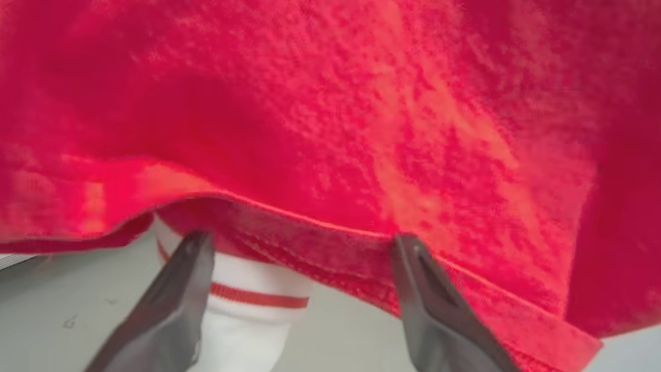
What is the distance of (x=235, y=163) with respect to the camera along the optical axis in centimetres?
10.8

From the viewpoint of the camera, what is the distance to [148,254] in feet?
2.334

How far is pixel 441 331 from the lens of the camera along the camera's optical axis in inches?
3.11

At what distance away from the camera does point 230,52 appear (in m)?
0.100

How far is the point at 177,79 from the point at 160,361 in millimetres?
61

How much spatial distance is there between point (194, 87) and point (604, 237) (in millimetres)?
121

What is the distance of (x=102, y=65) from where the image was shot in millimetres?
93

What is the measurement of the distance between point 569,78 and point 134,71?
0.354 ft

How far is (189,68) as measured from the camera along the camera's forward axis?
99 millimetres

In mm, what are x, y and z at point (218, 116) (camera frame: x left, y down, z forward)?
(26, -16, 104)

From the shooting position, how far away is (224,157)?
0.352ft

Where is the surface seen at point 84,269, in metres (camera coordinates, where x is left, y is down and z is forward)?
(0.381, 0.129, 0.651)

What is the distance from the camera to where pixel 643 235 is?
13.3 centimetres

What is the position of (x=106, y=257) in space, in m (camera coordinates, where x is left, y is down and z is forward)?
(0.360, 0.115, 0.681)

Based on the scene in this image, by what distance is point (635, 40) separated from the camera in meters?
0.118
